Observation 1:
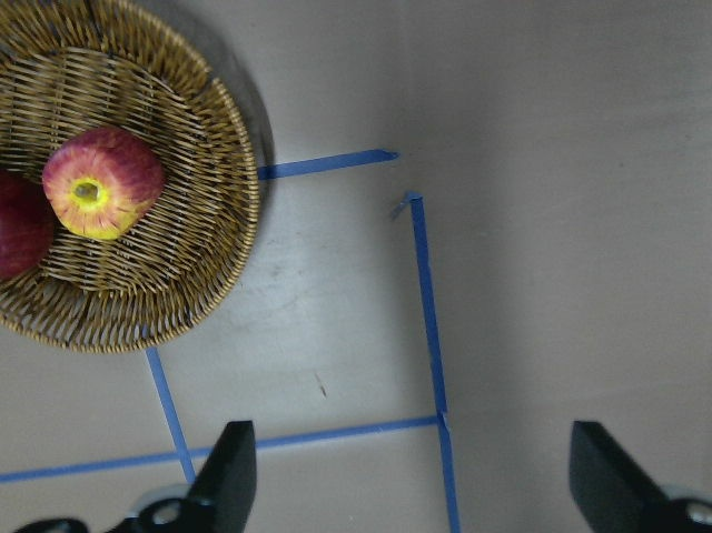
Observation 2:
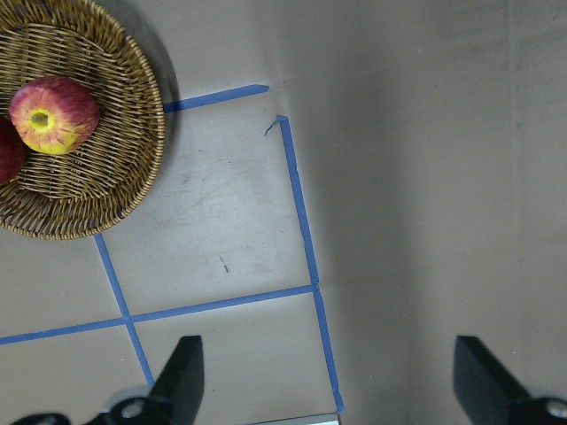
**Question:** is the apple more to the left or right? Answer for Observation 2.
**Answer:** Left

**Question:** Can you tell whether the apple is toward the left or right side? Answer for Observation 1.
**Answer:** Left

